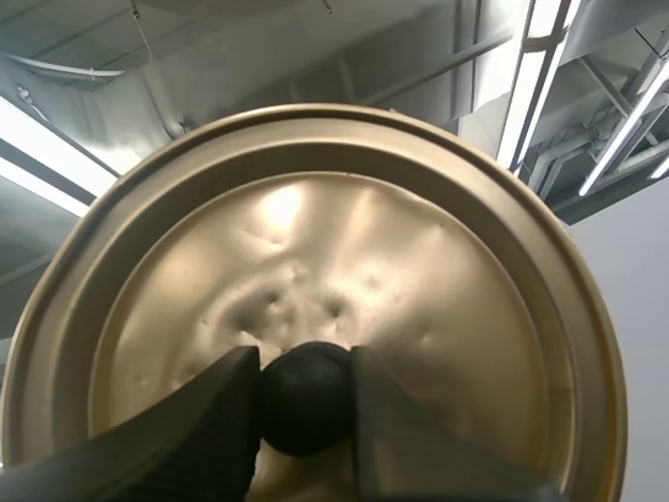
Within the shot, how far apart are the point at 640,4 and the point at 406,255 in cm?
240.8

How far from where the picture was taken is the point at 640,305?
64.4 centimetres

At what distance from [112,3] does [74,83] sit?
318 millimetres

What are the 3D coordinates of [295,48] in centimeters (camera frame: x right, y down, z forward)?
(-12.3, -65.2, 152.4)

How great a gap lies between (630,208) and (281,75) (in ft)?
3.988

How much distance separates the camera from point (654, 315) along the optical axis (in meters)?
0.629

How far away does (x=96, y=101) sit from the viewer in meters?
1.520

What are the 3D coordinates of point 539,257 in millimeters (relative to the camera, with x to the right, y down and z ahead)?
(58, 2, 132)

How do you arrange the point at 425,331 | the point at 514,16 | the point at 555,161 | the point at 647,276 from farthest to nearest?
the point at 555,161 → the point at 514,16 → the point at 647,276 → the point at 425,331

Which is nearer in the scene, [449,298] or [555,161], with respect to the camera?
[449,298]

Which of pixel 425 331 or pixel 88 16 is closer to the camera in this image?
pixel 425 331

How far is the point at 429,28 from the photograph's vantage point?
61.91 inches

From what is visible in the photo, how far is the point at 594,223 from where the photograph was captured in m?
0.725

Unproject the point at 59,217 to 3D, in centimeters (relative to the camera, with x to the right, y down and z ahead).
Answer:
(-100.6, -12.4, 177.7)

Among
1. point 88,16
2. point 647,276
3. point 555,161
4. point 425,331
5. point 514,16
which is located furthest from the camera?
point 555,161

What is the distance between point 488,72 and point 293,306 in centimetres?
192.3

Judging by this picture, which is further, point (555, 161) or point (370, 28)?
point (555, 161)

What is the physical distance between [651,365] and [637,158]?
11.621 feet

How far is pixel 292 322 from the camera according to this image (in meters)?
0.142

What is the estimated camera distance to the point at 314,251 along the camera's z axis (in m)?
0.146

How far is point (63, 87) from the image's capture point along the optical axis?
1451 mm

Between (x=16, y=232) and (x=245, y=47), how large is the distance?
1102mm

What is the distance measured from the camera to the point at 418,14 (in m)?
1.514
